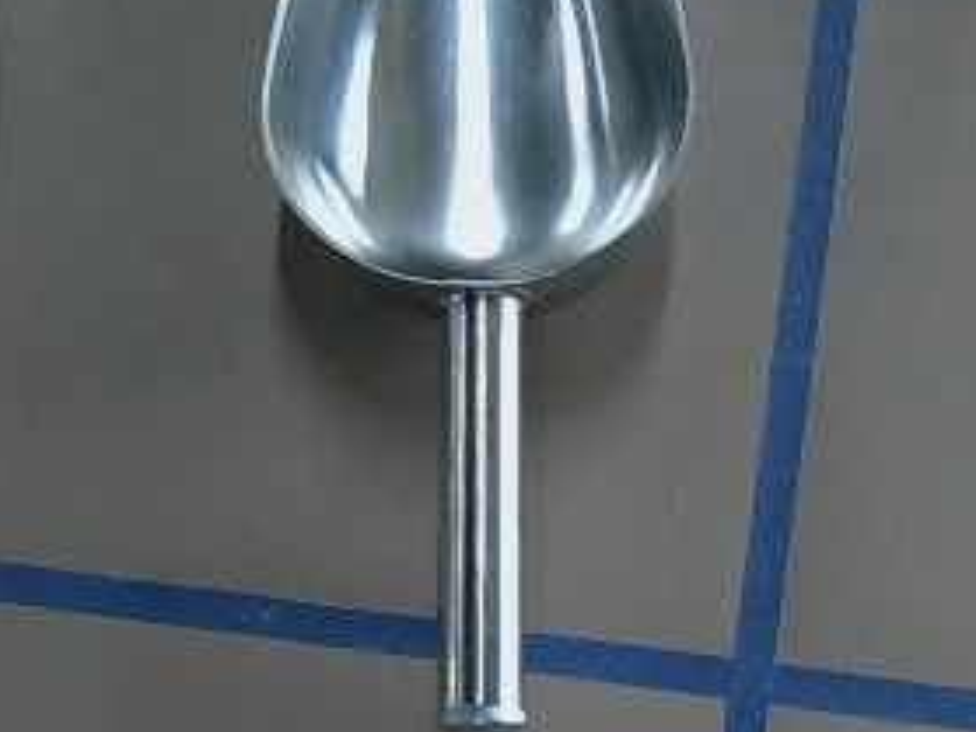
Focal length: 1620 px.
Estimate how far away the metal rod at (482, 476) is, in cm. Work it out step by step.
Real size ~ 9.5 cm
Edges: (482, 295), (482, 726)
Size in the image = 726 - 295 = 431 px
Distance from the camera = focal length * real size / size in the image = 1620 * 9.5 / 431 = 35.7 cm
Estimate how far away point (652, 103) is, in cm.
37.0
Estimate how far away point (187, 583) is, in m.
0.395
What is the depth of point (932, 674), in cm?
38.9
